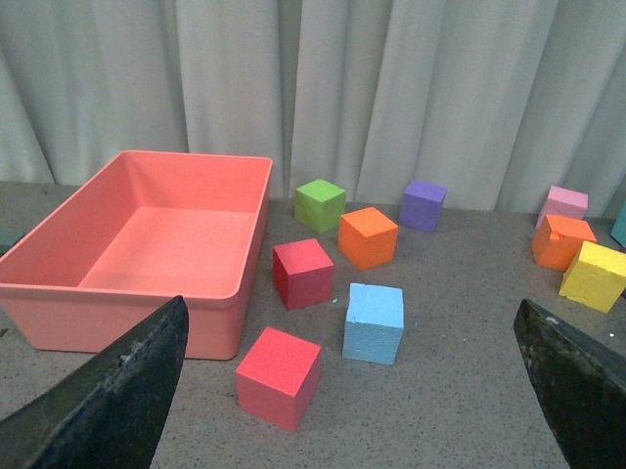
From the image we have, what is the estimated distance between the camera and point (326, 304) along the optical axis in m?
0.508

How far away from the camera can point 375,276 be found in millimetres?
564

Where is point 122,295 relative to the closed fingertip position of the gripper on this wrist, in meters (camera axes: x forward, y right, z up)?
(0.261, -0.186, -0.030)

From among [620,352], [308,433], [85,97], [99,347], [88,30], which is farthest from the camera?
[85,97]

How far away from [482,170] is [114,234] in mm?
633

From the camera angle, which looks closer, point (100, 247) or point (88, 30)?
point (100, 247)

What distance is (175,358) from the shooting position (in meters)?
0.091

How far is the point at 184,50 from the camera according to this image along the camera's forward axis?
614mm

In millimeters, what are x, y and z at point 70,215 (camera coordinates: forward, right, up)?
(492, -307, 31)

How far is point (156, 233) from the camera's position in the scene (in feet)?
2.047

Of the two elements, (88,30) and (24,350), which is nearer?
(24,350)

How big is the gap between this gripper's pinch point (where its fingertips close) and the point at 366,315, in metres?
0.314

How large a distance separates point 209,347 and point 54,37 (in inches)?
23.10

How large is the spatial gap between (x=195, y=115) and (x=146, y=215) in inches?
7.55

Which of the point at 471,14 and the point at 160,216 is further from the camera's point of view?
the point at 160,216

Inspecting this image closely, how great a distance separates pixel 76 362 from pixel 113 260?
18.0 centimetres

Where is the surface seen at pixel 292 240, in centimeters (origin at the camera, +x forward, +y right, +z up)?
(63.8, -3.2, -0.1)

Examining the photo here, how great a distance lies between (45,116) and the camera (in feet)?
2.312

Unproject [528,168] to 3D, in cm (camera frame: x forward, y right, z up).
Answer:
(71.1, 39.7, 13.2)

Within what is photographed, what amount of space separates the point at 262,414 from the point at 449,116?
0.558 meters

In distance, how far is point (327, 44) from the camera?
0.601 metres

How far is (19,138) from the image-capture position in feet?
2.301

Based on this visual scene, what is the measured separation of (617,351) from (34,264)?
2.259 feet

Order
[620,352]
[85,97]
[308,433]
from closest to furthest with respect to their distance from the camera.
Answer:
[308,433] → [620,352] → [85,97]

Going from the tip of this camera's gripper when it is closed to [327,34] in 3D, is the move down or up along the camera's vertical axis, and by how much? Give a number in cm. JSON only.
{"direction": "up", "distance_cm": 33.5}

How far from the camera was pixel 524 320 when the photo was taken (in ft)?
0.315

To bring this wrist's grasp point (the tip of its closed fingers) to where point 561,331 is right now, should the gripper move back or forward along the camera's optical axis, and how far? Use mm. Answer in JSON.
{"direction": "back", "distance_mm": 18}
